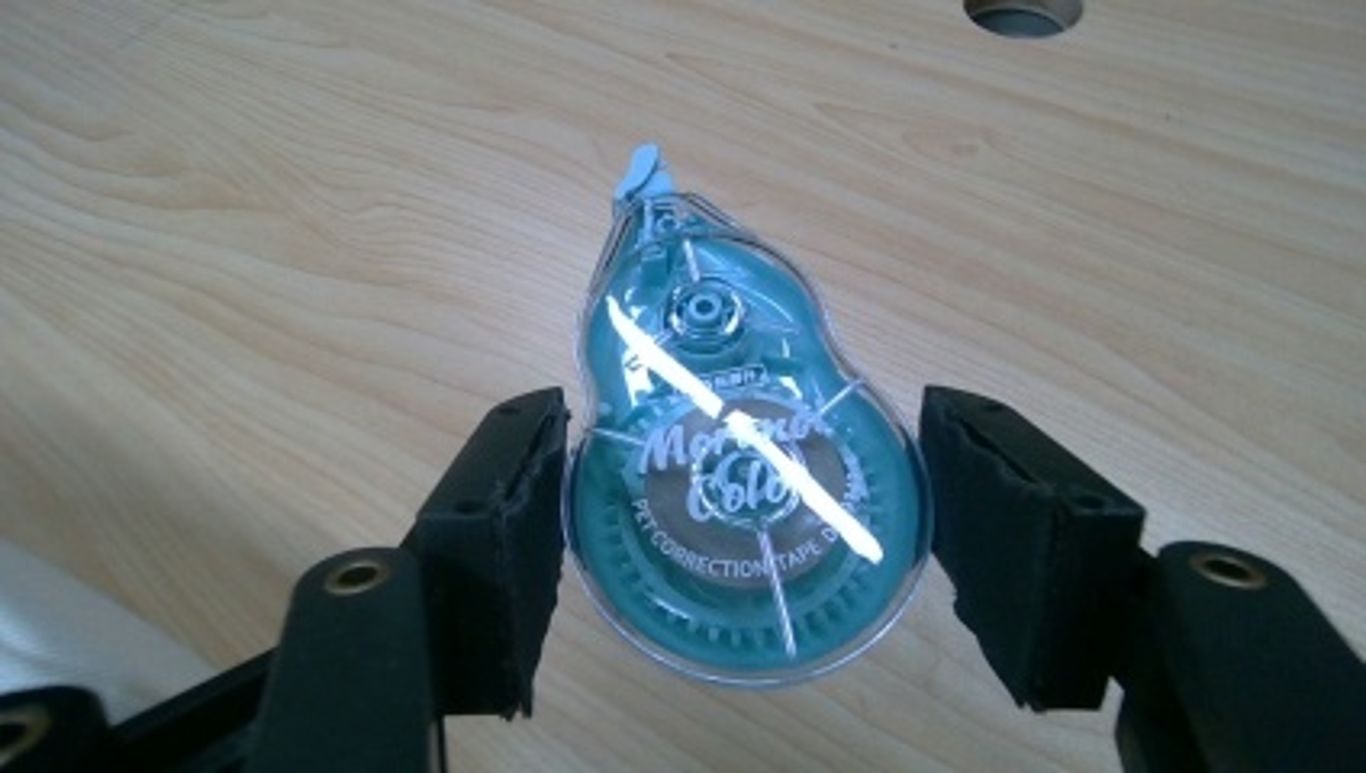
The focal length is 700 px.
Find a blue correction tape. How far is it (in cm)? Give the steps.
Location: (745, 491)
Edge pixels: (566, 524), (833, 344)
Apparent span = √((833 − 566)² + (524 − 344)²) = 322 px
True span ≈ 4.0 cm
Depth = focal length × true span ÷ apparent span = 700 × 4.0 ÷ 322 = 8.7 cm
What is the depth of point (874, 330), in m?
0.229
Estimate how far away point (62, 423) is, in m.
0.245
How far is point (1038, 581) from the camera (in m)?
0.071
